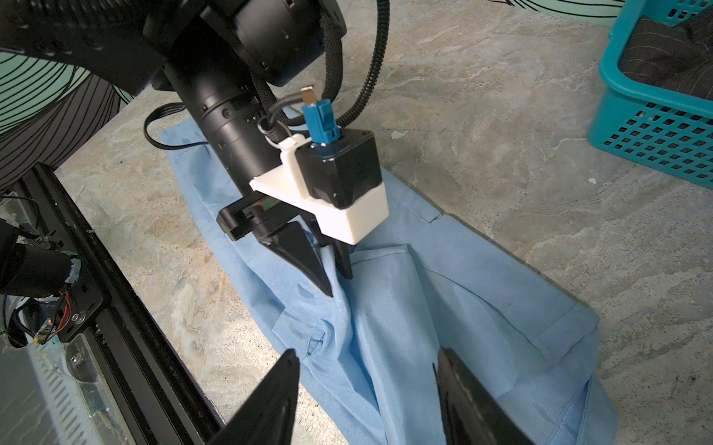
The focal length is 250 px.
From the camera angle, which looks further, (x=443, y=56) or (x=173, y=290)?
(x=443, y=56)

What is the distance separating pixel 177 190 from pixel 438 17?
0.54m

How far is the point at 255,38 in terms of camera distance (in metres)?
0.15

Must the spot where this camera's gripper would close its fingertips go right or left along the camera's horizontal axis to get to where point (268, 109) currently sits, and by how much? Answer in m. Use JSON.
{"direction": "left", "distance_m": 0.062}

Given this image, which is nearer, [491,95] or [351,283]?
[351,283]

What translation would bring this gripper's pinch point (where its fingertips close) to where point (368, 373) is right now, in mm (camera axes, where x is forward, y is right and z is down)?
(126, 4, 77)

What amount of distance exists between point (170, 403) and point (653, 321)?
52.1 centimetres

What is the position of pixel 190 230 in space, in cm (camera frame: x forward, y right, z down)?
(38.1, -26.7, 1.7)

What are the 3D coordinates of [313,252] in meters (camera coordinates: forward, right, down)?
(0.192, -0.040, 0.024)

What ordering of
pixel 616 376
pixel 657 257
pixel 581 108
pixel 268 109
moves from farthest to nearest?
pixel 581 108 > pixel 657 257 > pixel 616 376 > pixel 268 109

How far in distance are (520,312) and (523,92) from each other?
289 mm

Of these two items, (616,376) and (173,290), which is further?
(173,290)

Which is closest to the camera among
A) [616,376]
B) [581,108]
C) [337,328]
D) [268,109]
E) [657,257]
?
[268,109]

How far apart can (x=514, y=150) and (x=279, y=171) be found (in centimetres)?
30.4

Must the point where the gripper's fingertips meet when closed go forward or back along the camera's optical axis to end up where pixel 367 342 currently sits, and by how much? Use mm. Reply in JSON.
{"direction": "forward", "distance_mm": 109}

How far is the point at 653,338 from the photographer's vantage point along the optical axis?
0.24 meters

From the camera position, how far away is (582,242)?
0.28 meters

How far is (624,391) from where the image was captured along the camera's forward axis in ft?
0.74

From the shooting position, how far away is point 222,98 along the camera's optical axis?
16.6 centimetres

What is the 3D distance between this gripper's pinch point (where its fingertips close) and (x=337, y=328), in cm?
12.5

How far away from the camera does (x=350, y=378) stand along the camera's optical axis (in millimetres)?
215

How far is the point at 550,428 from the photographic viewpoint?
220 millimetres

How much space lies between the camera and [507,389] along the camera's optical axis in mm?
234

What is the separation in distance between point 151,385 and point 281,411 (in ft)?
1.18

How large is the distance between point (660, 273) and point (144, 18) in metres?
0.46

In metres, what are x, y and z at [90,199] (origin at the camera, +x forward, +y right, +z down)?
(0.450, -0.497, -0.033)

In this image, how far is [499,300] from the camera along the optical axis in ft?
0.85
